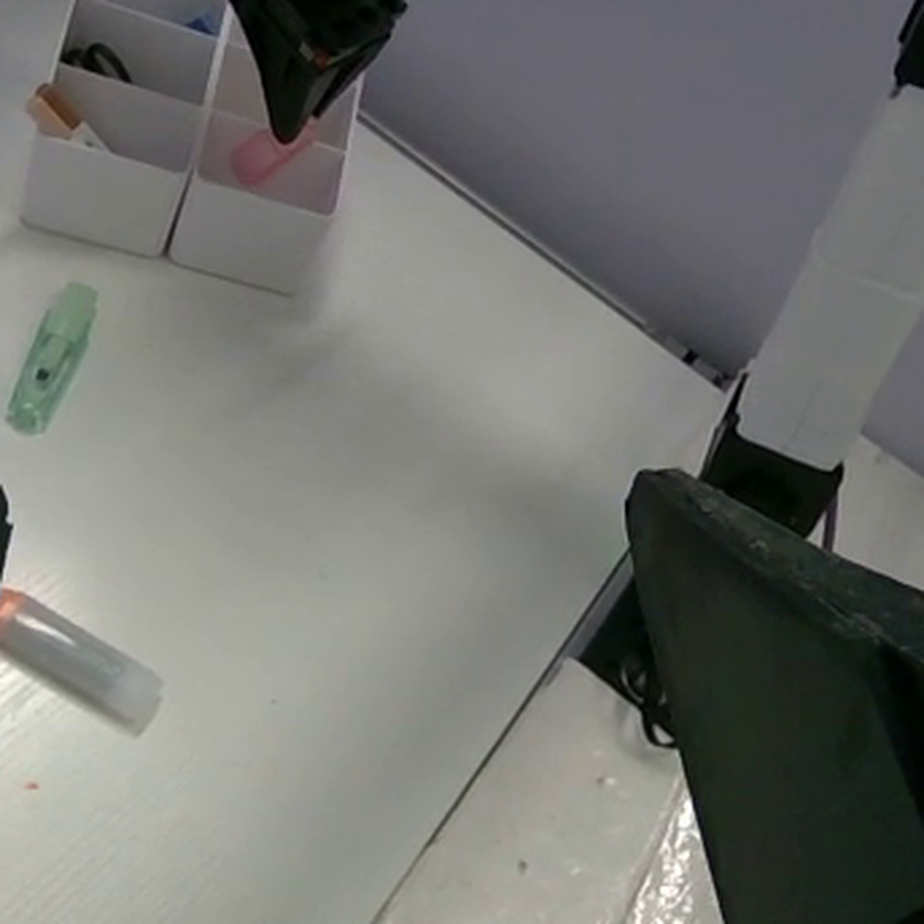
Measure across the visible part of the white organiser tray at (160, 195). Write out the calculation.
Physical size ≈ 18.4 cm
Edges: (55, 76), (346, 157)
Apparent size = √((346 − 55)² + (157 − 76)²) = 302 px
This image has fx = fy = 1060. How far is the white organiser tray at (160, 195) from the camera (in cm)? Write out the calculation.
Depth = focal length × physical size / apparent size = 1060 × 18.4 / 302 = 64.6 cm
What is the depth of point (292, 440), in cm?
61.1
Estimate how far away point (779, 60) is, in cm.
76.7
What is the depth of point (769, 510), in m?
0.544
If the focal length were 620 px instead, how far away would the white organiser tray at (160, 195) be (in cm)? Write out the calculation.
Depth = focal length × physical size / apparent size = 620 × 18.4 / 302 = 37.8 cm
